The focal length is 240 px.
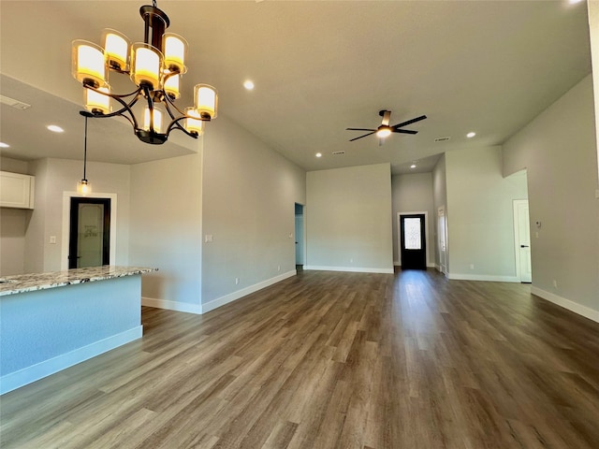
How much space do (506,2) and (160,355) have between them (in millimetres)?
4934

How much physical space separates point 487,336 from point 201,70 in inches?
196

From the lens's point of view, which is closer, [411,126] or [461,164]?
[411,126]

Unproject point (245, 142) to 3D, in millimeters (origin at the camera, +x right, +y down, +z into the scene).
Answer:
(-1136, -1728, 5102)

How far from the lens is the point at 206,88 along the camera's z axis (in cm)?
218

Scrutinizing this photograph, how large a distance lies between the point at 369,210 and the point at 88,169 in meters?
7.11

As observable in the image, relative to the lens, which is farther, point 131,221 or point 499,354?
point 131,221

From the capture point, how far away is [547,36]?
8.85 ft

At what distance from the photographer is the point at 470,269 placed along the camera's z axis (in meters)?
6.48

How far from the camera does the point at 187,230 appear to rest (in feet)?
13.4

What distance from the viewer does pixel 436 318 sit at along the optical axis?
3662 millimetres

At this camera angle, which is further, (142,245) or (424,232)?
(424,232)

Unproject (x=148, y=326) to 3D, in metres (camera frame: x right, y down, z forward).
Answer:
(-2.12, 1.44, 3.39)

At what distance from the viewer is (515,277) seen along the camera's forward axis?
611 cm

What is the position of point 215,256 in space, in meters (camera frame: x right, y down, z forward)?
(-1.47, 0.57, 4.24)

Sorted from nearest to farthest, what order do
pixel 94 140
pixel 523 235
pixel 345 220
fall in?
pixel 94 140, pixel 523 235, pixel 345 220

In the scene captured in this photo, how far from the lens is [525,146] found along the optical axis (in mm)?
5125

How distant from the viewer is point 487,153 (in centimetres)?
635

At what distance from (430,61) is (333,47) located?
128 centimetres

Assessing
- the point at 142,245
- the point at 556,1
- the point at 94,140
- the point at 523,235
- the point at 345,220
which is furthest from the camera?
the point at 345,220

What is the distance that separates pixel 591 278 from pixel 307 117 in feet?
16.9

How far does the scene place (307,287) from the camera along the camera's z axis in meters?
5.78

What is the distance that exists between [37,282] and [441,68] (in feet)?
16.5
